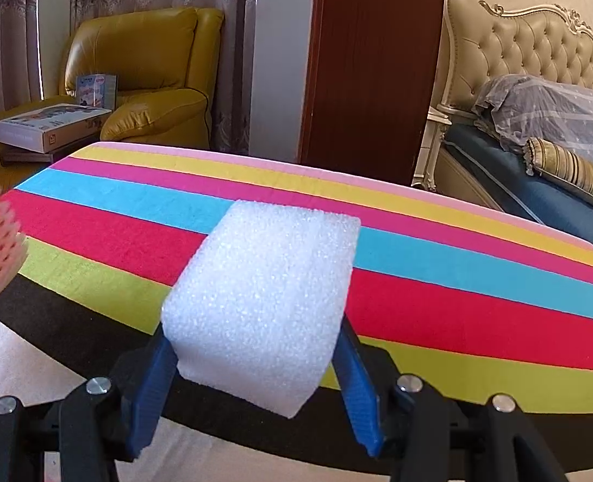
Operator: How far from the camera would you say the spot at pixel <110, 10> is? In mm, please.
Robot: 1318 millimeters
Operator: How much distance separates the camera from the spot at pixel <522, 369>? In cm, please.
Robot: 18.0 centimeters
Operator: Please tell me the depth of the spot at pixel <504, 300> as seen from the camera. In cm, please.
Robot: 23.7 centimeters
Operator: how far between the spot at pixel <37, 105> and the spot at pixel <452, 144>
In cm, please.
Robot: 197.6 centimeters
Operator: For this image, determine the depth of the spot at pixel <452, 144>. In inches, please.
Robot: 62.0 inches
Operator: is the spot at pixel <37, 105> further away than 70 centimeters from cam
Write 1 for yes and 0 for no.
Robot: 1
